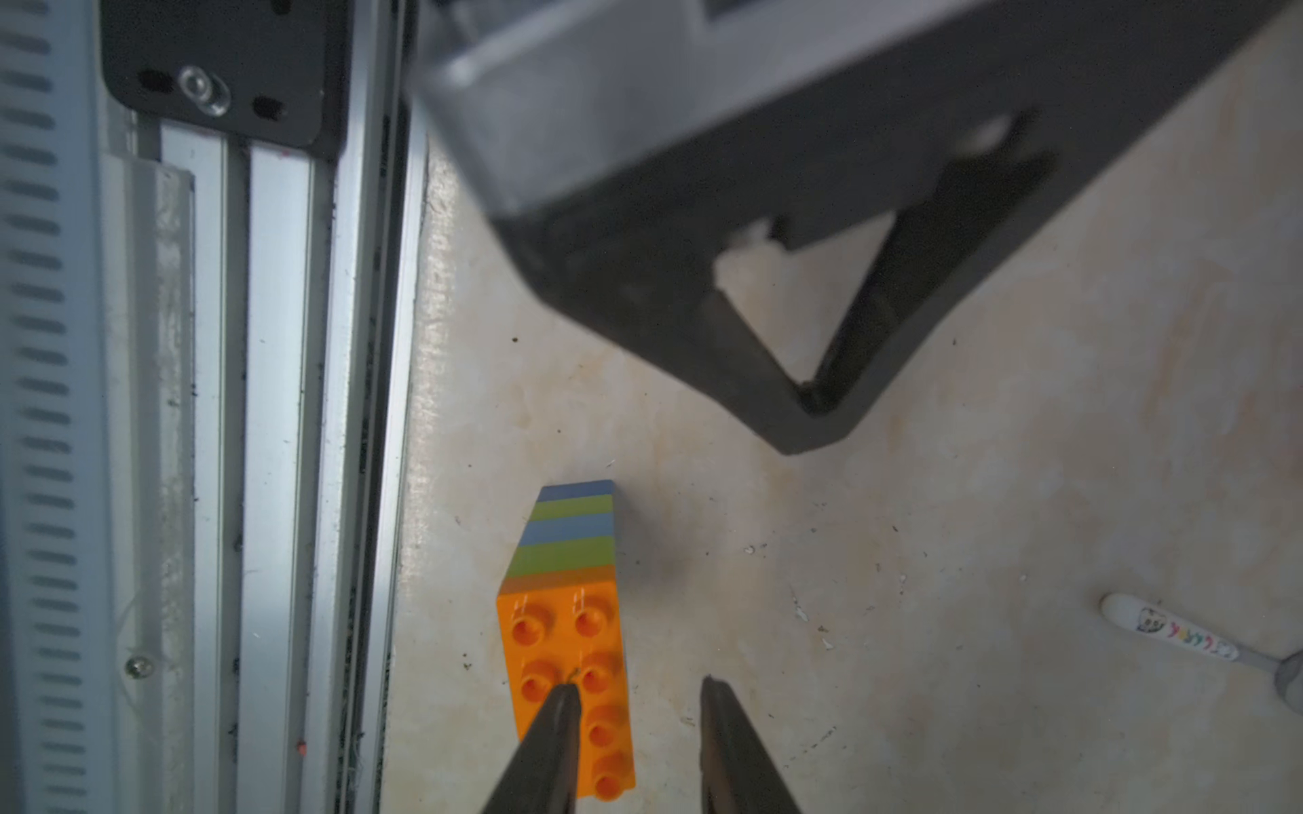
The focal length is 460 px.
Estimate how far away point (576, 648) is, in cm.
11.2
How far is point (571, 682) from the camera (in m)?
0.108
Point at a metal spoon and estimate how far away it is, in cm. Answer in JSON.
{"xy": [1128, 612], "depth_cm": 22.8}
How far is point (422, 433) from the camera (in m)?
0.197
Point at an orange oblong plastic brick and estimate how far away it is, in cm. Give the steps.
Location: (558, 600)
Edges: (504, 648), (621, 639)
Span in pixels = sqrt((621 - 504)^2 + (648 - 639)^2) = 117 px
Real span ≈ 2.8 cm
Distance = focal length * real span / span in pixels = 460 * 2.8 / 117 = 11.0 cm
